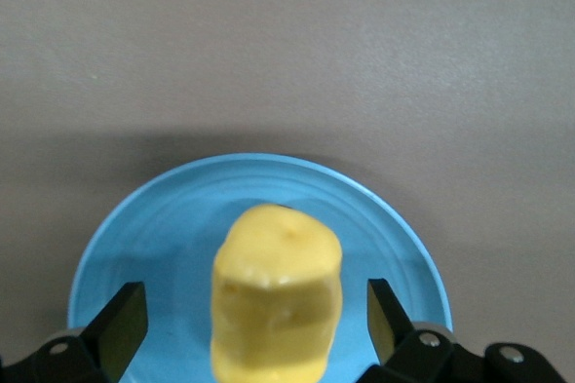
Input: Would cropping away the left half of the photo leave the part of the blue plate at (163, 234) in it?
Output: no
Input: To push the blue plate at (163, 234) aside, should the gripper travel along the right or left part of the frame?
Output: left
